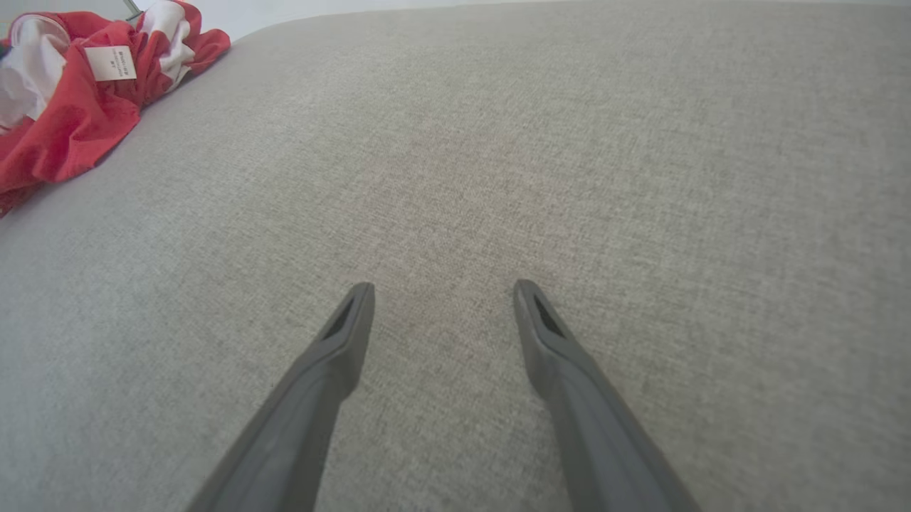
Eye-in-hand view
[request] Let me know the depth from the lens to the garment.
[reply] 254 millimeters.
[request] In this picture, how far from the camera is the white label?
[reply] 278 millimeters.
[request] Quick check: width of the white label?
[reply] 33 millimeters.
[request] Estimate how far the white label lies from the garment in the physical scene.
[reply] 77 millimeters.
